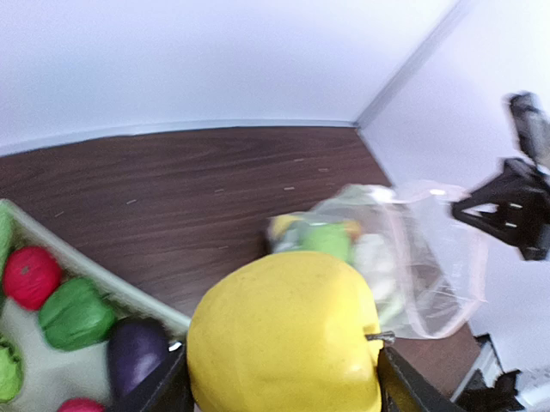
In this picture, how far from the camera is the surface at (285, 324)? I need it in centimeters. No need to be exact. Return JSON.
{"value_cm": 7}
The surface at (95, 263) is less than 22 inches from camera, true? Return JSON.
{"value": true}
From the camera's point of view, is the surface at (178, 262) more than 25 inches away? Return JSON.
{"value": false}
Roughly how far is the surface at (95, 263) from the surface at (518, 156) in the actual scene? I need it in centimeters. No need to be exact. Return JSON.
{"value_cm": 81}
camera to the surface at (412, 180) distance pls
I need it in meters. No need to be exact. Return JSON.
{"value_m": 0.73}
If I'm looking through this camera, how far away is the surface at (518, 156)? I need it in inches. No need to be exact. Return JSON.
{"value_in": 19}
